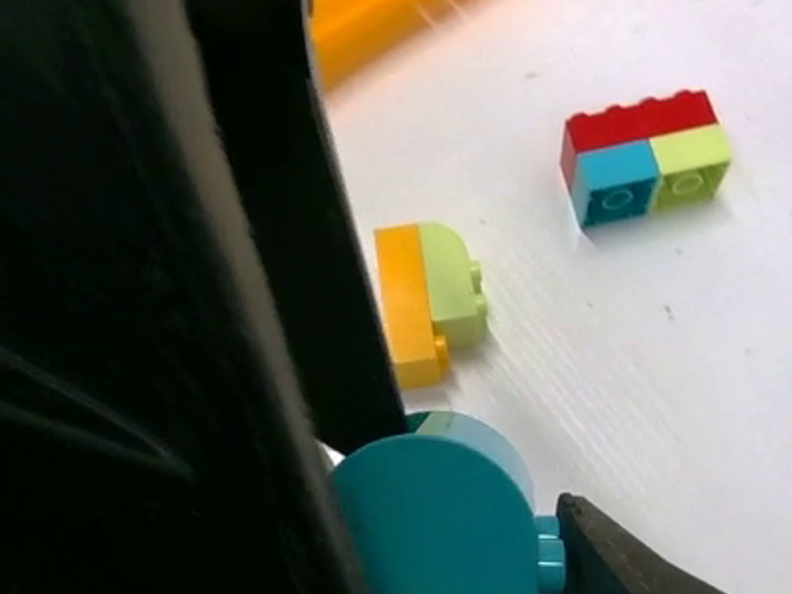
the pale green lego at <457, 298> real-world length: 5.1 cm.
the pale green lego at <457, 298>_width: 2.1 cm.
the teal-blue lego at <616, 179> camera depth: 33.3 cm.
